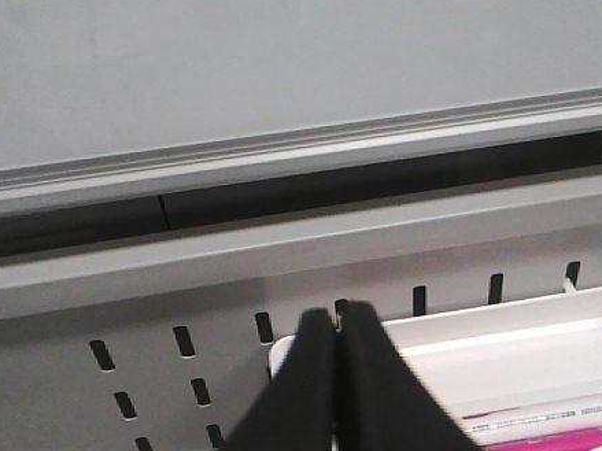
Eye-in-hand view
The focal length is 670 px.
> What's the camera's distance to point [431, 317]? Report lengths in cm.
I'd say 36.0 cm.
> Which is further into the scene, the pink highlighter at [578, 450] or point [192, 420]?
Probably point [192, 420].
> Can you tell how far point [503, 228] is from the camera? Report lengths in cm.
31.4 cm from the camera.
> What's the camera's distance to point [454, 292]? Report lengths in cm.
I'd say 36.1 cm.
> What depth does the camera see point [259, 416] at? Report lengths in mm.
82 mm from the camera.
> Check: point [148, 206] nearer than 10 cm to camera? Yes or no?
no
